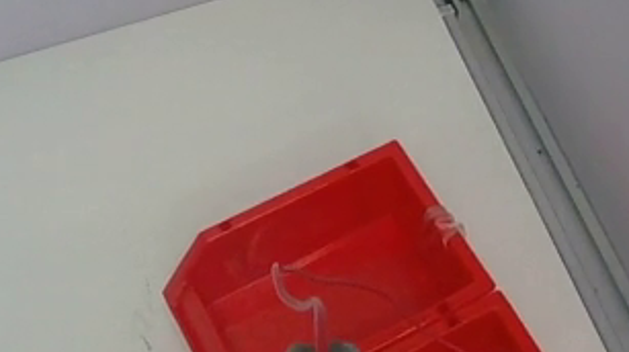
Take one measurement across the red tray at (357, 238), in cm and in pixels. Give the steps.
Physical size ≈ 17.6 cm
Edge pixels: (189, 343), (439, 216)
Size in the image = √((439 − 189)² + (343 − 216)²) = 280 px
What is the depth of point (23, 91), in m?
0.65
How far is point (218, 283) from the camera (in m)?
0.54
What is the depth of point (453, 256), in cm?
48.3
